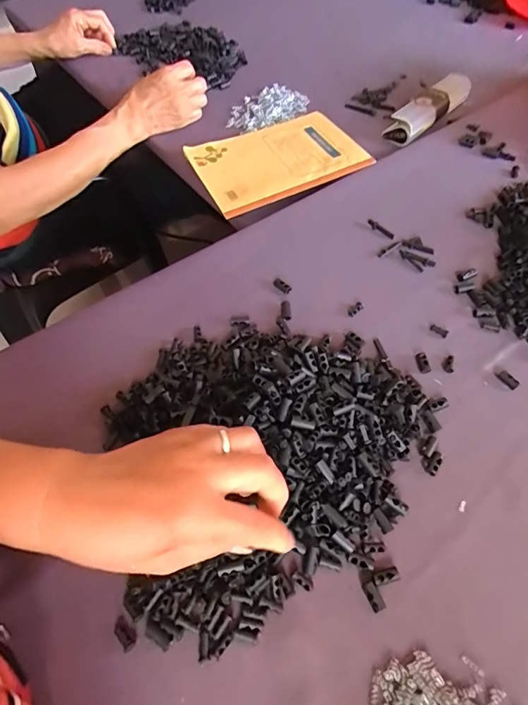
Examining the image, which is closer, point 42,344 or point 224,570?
point 224,570

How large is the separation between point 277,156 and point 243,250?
0.186 m

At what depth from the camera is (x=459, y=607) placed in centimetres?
28.7

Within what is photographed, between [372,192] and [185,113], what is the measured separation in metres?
0.308

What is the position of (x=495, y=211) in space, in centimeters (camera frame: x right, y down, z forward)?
(26.5, -16.2, 48.2)

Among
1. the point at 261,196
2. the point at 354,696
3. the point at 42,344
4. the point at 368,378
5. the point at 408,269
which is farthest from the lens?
the point at 261,196

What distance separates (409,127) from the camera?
572mm

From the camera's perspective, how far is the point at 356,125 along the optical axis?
633 millimetres

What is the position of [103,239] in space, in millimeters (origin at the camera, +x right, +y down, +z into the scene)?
(-273, -193, 715)

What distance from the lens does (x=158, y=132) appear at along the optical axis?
60.9 cm

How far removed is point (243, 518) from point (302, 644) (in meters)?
0.110

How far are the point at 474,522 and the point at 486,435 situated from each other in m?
0.073

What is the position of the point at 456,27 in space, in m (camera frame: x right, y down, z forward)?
(0.366, -0.619, 0.798)

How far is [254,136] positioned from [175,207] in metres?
0.203

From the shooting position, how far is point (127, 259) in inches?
30.20

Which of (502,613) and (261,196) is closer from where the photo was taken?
(502,613)

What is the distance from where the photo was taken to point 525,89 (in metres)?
0.649

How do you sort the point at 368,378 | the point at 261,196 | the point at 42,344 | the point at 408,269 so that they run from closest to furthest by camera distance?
the point at 368,378, the point at 42,344, the point at 408,269, the point at 261,196

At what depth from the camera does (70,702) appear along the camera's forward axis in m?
0.258

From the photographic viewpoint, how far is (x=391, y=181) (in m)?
0.518

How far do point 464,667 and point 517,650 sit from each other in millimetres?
37

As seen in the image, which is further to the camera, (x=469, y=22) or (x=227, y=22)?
(x=227, y=22)

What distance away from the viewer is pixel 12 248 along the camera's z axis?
2.194ft
